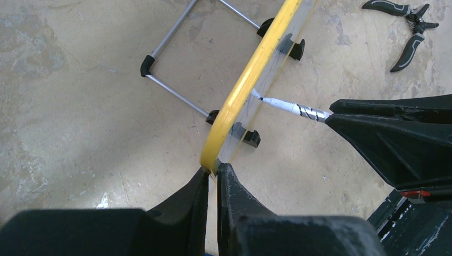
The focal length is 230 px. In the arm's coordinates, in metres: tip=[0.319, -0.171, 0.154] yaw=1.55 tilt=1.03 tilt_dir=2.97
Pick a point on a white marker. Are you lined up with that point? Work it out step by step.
White marker: pixel (316, 114)
Where the gripper would land if lowered straight down: (193, 168)
Error right in the image ≈ 0.089 m
Error up in the image ≈ 0.045 m
Image right, in the arm's axes = (cos(yaw), sin(yaw)) = (cos(1.55), sin(1.55)) = (0.021, 1.000)
Image up, in the arm's axes = (-sin(yaw), cos(yaw)) = (-1.000, 0.021)
Move = error right × image right + error up × image up = 0.089 × (0.021, 1.000) + 0.045 × (-1.000, 0.021) = (-0.043, 0.090) m
Target = tip + move = (0.319, -0.171) + (-0.043, 0.090) = (0.276, -0.081) m
Length of the move = √((-0.043)² + 0.090²) = 0.100 m
Lined up (within 0.02 m)? 0.100 ≥ 0.02, so no
